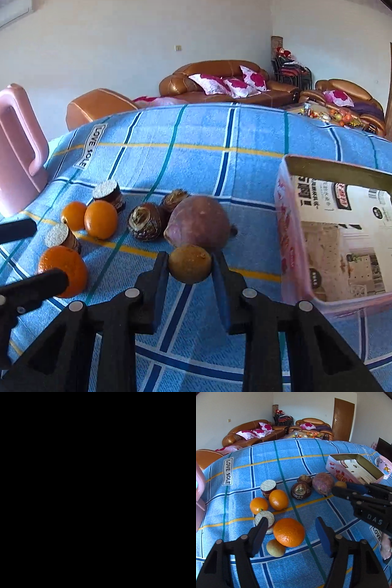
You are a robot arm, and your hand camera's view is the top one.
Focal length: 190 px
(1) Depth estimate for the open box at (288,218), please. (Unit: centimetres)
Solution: The depth is 13.3 centimetres.
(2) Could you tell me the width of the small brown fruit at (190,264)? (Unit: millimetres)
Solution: About 26 millimetres across.
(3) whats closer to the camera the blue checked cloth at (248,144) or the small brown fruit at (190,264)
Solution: The closer one is the small brown fruit.
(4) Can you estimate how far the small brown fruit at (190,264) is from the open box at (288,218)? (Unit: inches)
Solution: Best guess: 3.4 inches.
